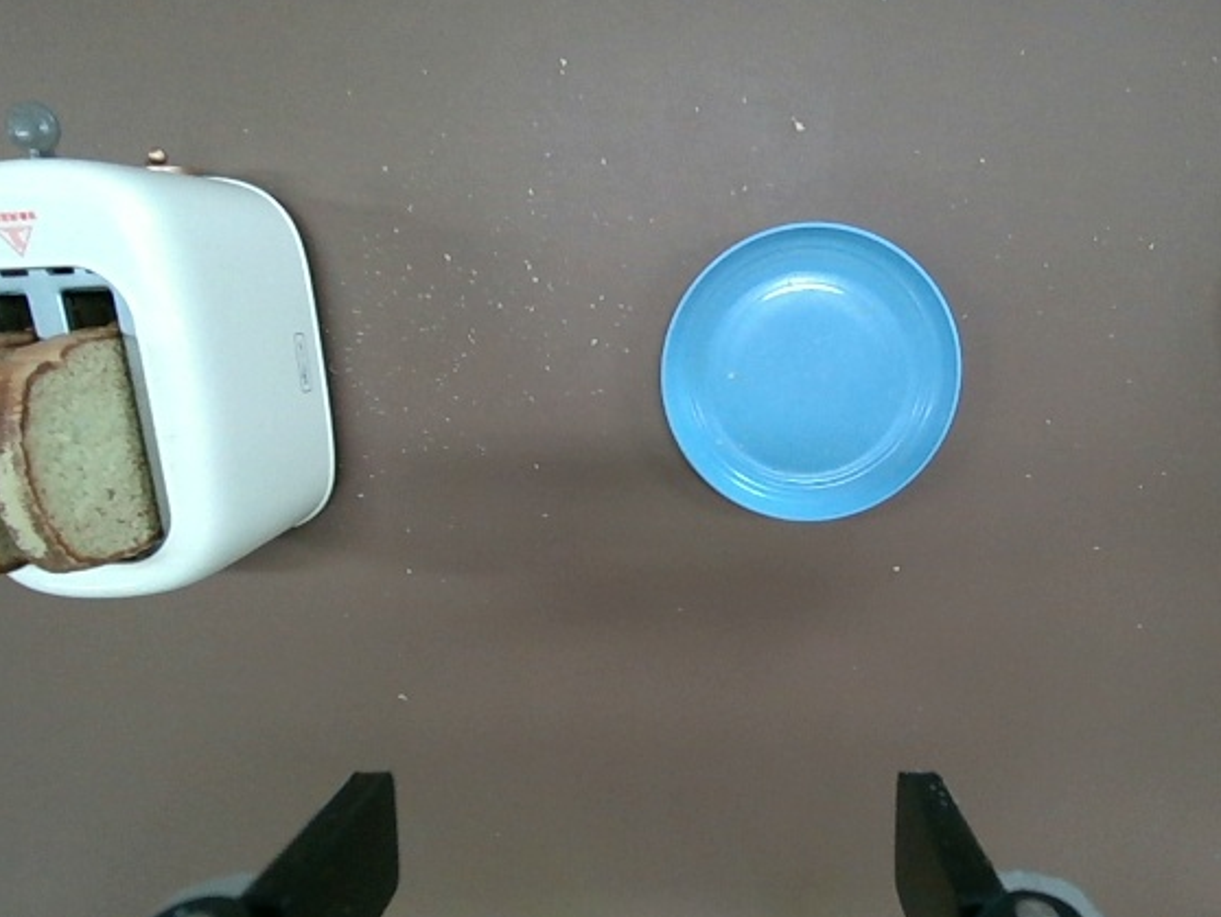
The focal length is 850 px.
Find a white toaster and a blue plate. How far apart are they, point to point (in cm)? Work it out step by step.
White toaster: pixel (226, 373), depth: about 44.8 cm
Blue plate: pixel (810, 368), depth: about 57.7 cm
Gap across the image: about 32.7 cm
Depth gap = 57.7 - 44.8 = 12.9 cm
Total distance = sqrt(gap across the image^2 + depth gap^2) = sqrt(32.7^2 + 12.9^2) = 35.2 cm
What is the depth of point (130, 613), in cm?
61.9
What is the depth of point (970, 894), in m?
0.113
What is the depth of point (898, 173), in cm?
55.4
